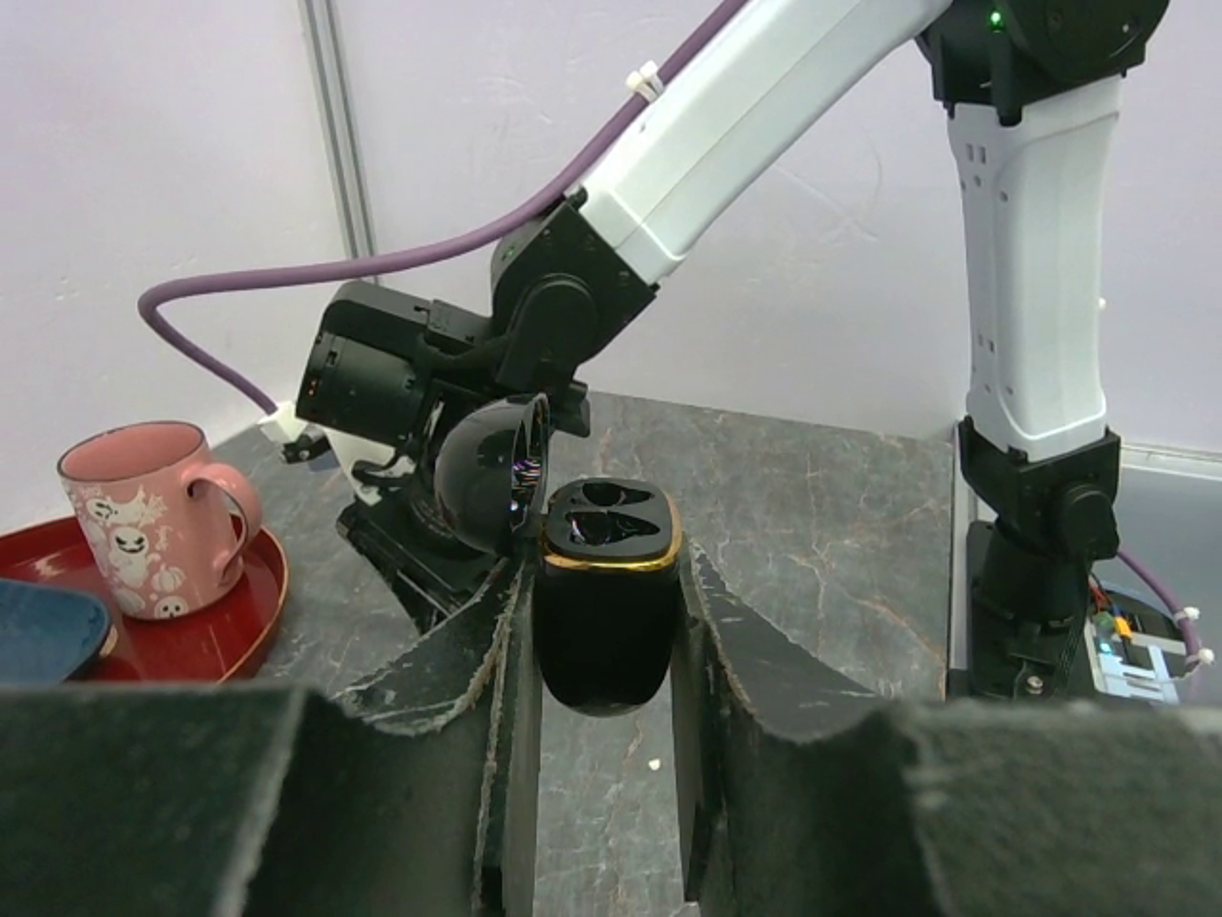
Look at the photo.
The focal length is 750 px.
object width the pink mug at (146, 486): 110 millimeters
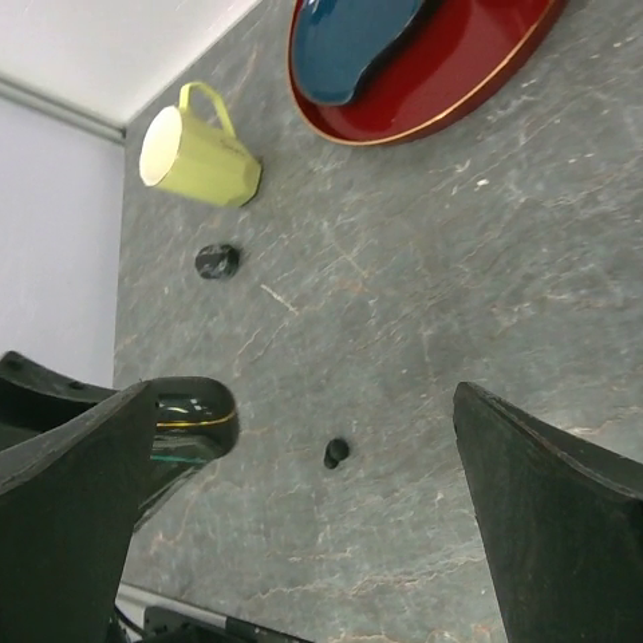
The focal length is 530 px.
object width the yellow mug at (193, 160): 109 millimeters
